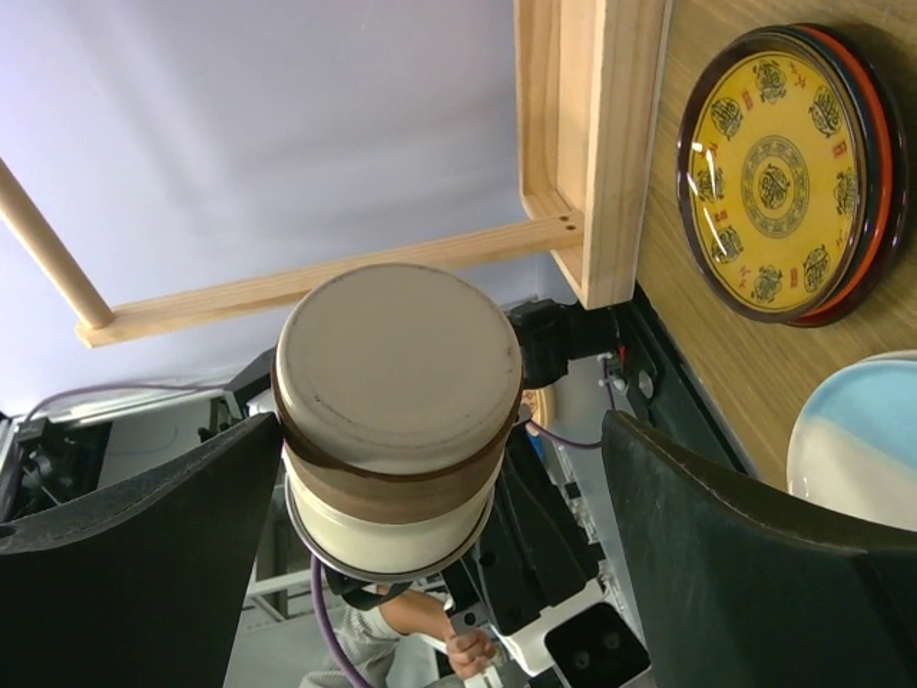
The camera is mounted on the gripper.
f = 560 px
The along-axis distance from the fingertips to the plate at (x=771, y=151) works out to 194 millimetres.
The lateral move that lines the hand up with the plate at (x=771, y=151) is 176 millimetres right.
